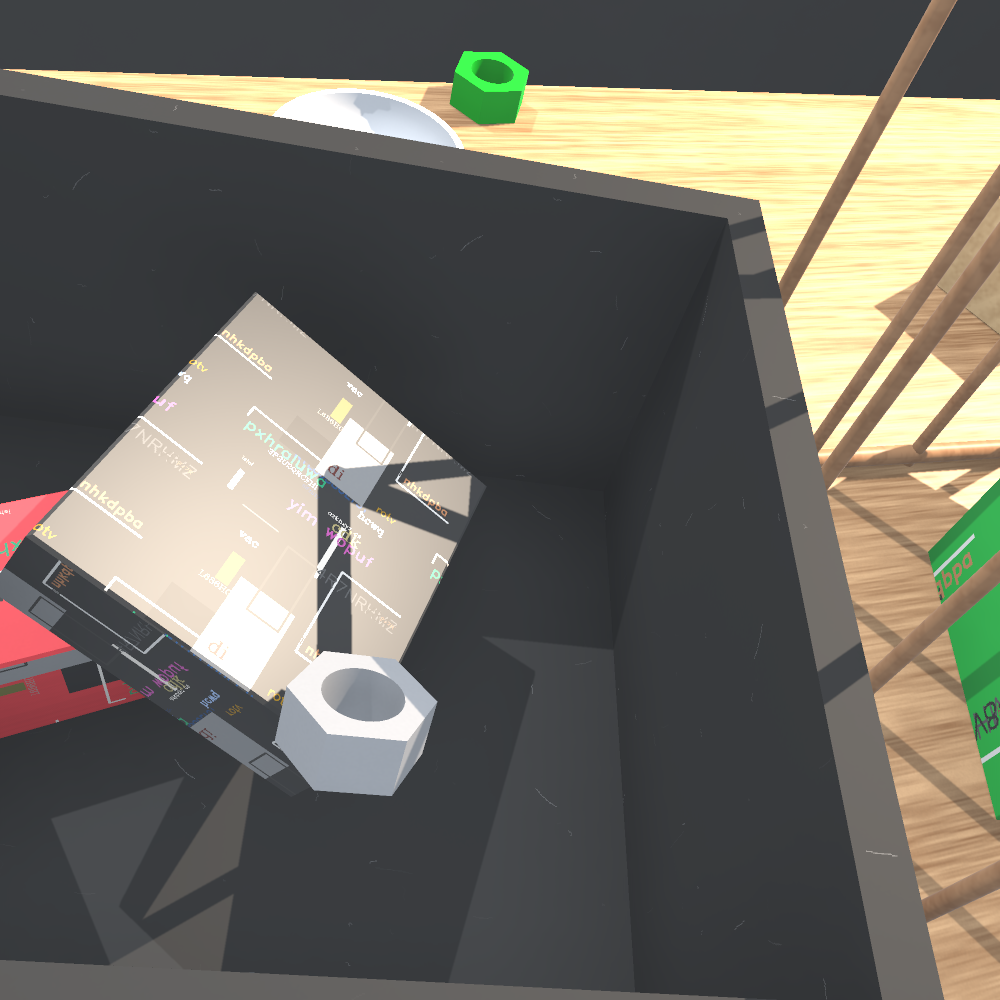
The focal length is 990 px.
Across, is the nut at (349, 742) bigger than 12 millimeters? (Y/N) Y
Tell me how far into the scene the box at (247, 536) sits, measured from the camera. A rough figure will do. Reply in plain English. The picture puts the box at (247, 536) at a depth of 215 millimeters.
